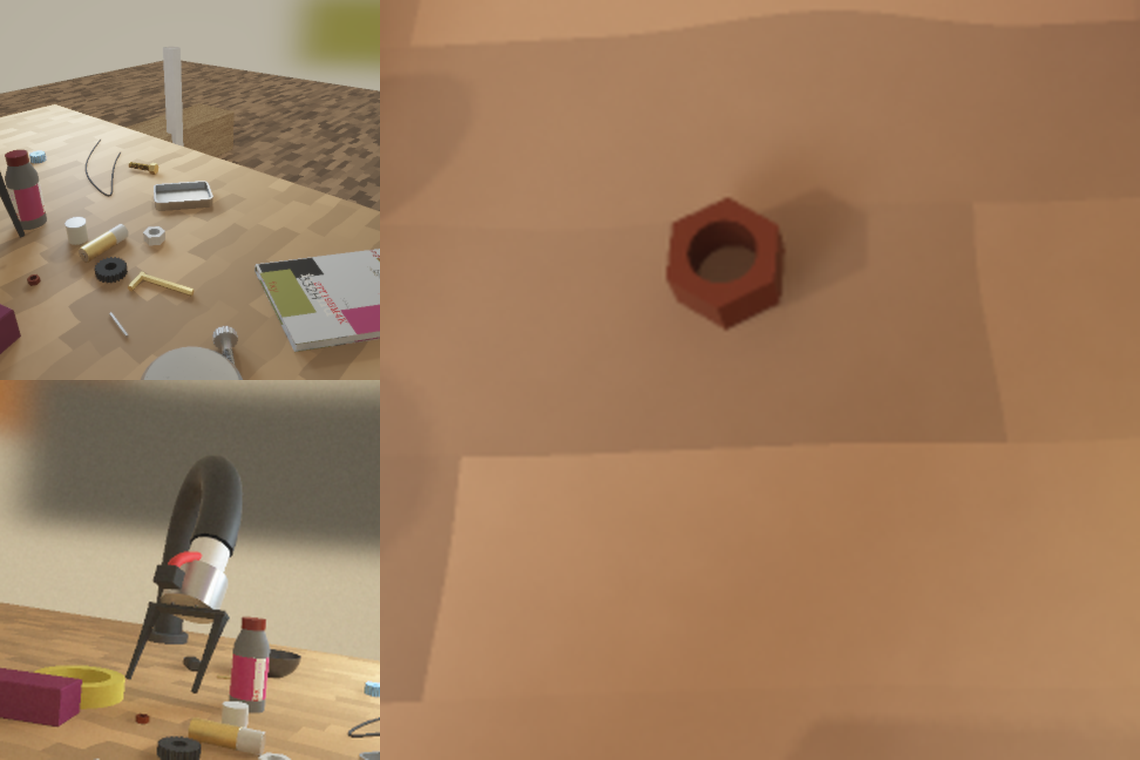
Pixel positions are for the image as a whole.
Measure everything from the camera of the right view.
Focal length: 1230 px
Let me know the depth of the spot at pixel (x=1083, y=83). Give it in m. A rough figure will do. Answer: 0.16 m.
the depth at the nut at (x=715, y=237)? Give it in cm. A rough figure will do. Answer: 15 cm.
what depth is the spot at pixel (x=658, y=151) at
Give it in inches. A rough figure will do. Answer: 6 in.
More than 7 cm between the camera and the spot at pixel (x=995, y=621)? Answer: Yep.
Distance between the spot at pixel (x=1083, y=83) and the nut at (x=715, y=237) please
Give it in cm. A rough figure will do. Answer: 5 cm.
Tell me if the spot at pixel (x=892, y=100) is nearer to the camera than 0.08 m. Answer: Nope.
